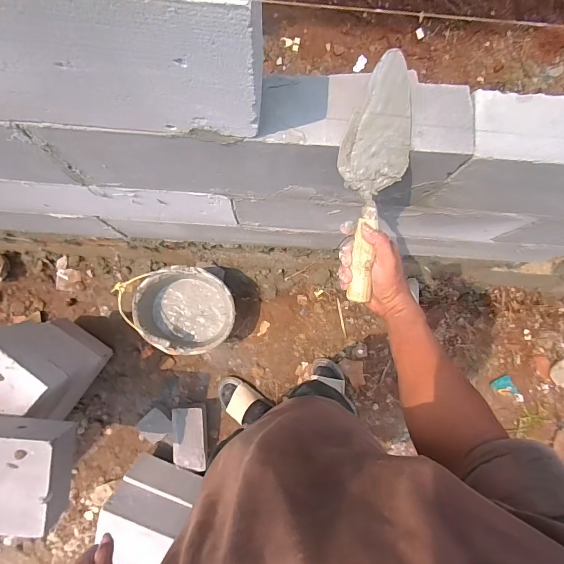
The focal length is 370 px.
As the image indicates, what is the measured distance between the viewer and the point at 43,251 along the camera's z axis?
3.894ft

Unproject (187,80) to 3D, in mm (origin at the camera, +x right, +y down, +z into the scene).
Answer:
(-96, -206, 374)

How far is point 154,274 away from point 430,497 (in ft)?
3.146

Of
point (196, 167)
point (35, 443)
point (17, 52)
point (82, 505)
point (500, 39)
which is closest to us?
point (17, 52)

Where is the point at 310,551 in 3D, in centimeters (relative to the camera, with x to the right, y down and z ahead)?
(1.9, 17.8, 24.3)

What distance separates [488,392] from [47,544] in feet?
4.822

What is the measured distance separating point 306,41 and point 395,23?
0.266 meters

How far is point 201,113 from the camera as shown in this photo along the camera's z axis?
430 millimetres

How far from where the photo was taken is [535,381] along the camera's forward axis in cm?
112.1

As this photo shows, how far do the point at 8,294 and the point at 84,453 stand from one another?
0.585 m

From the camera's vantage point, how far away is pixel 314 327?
122.2cm

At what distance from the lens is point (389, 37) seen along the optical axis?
110.5 cm

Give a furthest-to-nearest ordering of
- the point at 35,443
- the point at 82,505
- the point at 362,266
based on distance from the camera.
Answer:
the point at 82,505 > the point at 35,443 > the point at 362,266

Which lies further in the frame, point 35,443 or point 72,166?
point 35,443

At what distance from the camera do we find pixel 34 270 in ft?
4.012

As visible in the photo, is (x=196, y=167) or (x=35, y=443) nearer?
(x=196, y=167)

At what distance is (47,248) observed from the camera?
46.36 inches

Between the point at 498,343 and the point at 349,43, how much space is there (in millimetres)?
1029

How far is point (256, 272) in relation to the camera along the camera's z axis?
125.1 centimetres

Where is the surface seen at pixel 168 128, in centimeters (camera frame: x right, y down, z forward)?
(-14.3, -19.4, 46.3)

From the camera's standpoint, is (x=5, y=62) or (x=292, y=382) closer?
(x=5, y=62)

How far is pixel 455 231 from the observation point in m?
0.817

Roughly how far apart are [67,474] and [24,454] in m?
0.099
